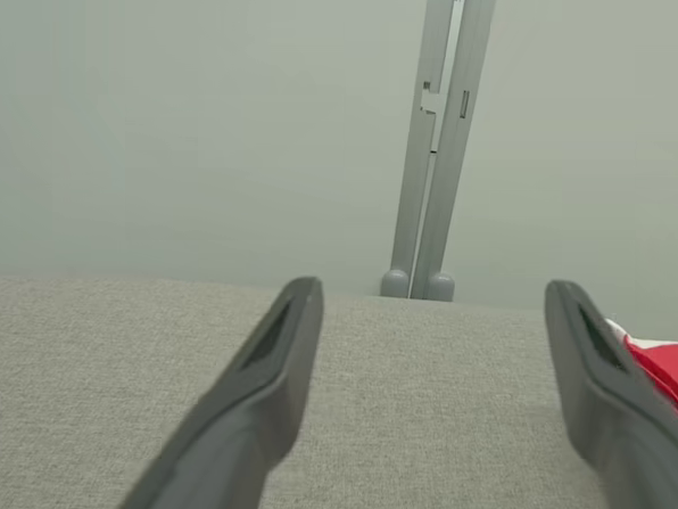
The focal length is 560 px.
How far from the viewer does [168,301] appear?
0.440 metres

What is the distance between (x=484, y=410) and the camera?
1.086 feet

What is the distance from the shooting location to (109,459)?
286 mm

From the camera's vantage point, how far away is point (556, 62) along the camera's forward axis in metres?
0.681

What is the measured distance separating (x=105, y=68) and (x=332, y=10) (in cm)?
27.7

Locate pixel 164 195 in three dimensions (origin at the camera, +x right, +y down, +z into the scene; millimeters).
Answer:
(-224, -78, 759)

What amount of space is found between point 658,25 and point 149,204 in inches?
27.43

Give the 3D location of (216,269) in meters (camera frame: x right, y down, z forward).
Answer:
(-0.168, 0.020, 0.805)

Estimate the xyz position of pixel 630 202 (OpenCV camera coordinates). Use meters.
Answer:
(0.424, -0.078, 0.758)

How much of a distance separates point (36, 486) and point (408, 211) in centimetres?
57.8

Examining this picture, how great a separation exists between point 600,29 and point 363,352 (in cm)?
54.6

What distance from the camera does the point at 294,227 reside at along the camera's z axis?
2.557ft

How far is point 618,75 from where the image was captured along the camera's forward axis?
0.685m

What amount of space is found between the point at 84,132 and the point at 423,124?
420 mm

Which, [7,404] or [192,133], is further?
[192,133]

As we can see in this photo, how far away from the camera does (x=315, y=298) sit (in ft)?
0.330

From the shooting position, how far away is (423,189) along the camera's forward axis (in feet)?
2.484

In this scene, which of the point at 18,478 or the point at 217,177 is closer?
the point at 18,478

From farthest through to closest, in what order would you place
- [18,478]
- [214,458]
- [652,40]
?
1. [652,40]
2. [18,478]
3. [214,458]

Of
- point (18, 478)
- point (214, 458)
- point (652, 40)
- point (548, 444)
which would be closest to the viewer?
point (214, 458)

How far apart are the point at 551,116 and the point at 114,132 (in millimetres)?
556

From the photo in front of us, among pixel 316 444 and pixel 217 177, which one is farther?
pixel 217 177

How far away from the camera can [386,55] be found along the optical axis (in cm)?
68.4
